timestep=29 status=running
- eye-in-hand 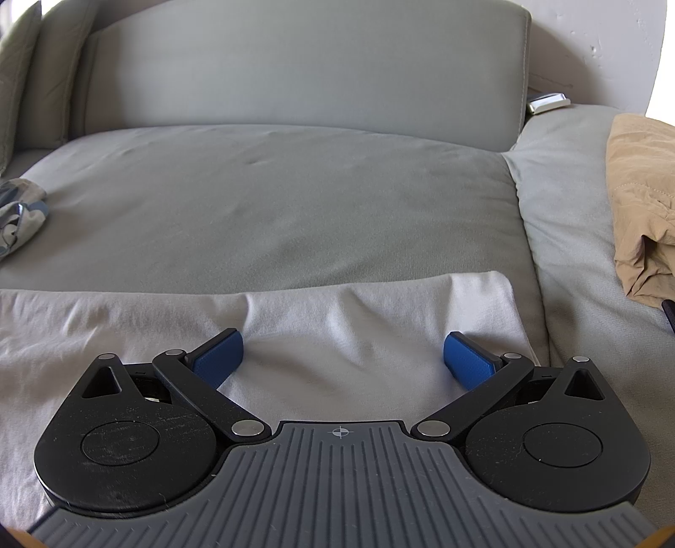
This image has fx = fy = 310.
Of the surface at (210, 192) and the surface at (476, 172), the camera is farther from the surface at (476, 172).
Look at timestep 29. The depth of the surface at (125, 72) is sixteen inches.
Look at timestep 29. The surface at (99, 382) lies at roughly three inches from the camera.
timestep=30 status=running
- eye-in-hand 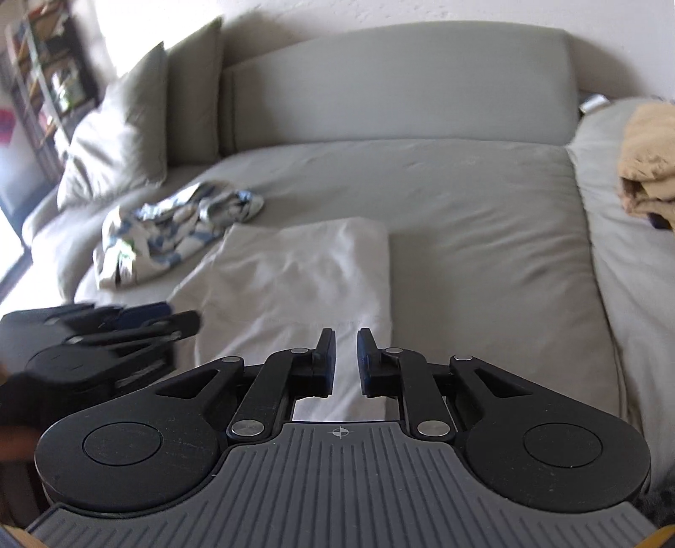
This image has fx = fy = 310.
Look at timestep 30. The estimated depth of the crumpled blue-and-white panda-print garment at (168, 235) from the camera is eighteen inches.
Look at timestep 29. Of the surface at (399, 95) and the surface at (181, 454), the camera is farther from the surface at (399, 95).
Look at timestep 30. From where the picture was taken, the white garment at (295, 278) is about thirteen inches away.
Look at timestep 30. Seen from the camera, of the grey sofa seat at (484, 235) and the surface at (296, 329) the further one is the grey sofa seat at (484, 235).
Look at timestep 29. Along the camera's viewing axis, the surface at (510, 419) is two inches out.
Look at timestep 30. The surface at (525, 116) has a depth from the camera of eighteen inches.
